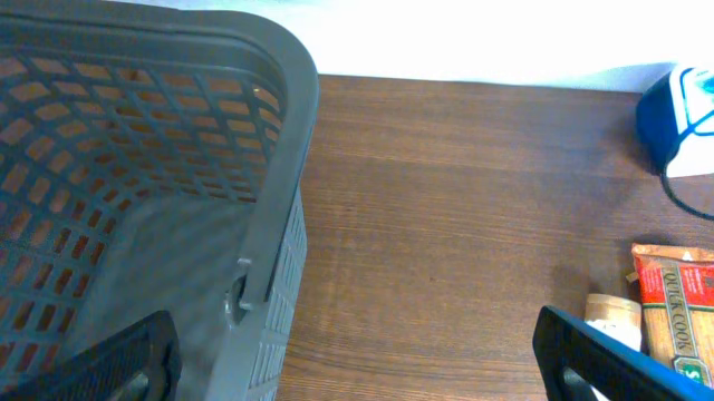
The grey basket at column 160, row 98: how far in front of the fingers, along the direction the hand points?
23.7 centimeters
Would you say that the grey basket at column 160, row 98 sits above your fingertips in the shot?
yep
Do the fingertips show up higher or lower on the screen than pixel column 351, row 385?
higher
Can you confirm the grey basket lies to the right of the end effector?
nope
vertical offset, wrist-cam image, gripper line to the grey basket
1.7 centimeters up
